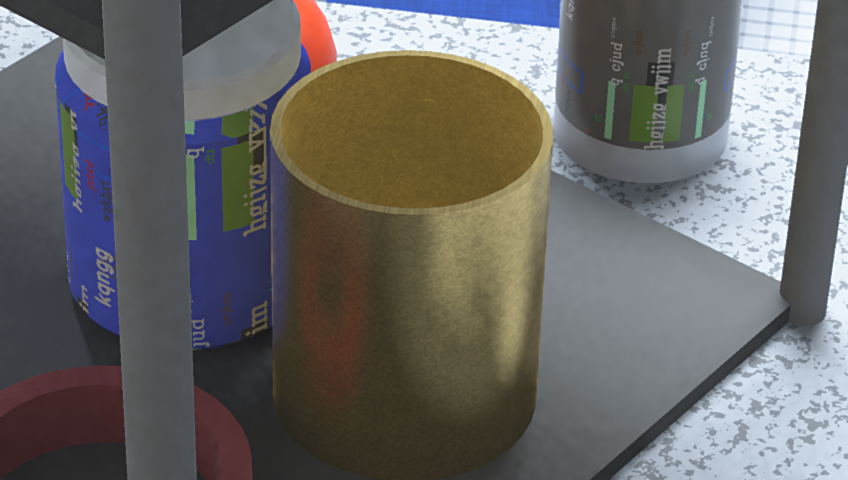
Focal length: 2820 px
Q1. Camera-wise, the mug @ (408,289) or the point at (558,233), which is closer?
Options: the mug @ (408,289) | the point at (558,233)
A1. the mug @ (408,289)

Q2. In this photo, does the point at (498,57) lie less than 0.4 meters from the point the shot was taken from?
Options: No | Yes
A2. No

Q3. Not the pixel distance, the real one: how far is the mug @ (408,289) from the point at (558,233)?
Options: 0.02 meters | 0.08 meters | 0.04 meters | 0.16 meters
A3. 0.16 meters

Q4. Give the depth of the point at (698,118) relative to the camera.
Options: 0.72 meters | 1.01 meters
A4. 1.01 meters

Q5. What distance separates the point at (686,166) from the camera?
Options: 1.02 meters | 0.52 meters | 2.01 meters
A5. 1.02 meters

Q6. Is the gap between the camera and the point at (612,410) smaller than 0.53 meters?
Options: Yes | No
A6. No

